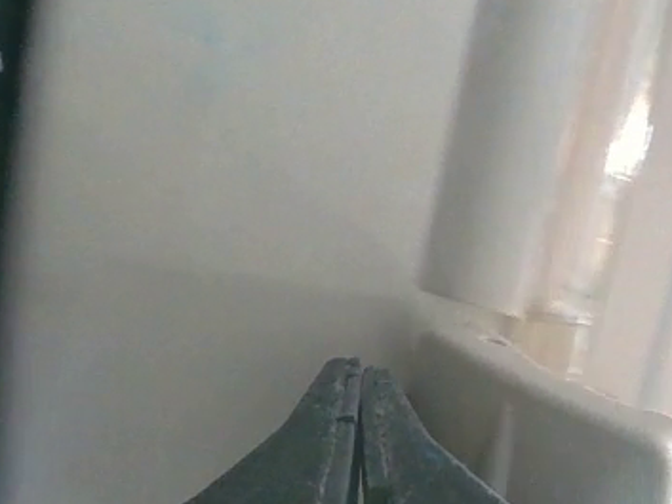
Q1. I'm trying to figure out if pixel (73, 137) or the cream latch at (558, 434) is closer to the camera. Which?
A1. the cream latch at (558, 434)

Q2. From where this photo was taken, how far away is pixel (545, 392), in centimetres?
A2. Looks like 11.9 centimetres.

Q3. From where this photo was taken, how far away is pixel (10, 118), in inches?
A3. Its depth is about 6.9 inches.

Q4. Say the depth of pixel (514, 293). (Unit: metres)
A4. 0.146 metres or so.

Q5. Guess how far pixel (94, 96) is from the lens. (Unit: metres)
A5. Pixel (94, 96) sits about 0.159 metres away.

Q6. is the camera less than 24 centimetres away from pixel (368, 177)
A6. yes

